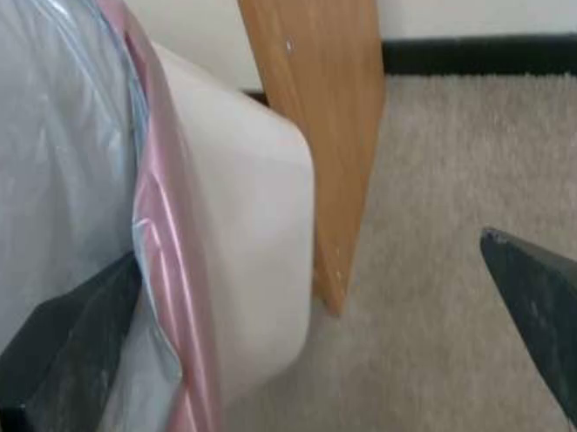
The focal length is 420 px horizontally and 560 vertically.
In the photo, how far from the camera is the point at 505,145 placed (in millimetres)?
628

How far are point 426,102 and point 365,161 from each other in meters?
0.160

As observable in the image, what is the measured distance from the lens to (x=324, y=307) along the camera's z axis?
22.62 inches

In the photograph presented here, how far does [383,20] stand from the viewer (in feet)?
2.410

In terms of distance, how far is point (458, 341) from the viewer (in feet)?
1.695

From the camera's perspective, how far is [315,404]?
52.3cm

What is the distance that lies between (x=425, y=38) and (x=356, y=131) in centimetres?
25.6

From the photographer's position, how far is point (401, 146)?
0.670 m

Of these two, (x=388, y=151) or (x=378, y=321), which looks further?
(x=388, y=151)

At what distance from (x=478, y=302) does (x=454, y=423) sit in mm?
120

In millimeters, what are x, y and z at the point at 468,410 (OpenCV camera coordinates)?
(200, 163, 479)

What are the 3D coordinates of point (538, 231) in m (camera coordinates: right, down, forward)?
(0.323, 0.015, 0.556)

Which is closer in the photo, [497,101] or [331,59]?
[331,59]

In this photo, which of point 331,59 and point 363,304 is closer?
point 331,59

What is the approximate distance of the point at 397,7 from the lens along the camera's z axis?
2.336 ft

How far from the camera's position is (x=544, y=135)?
62.1cm

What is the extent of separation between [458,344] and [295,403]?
0.671 ft
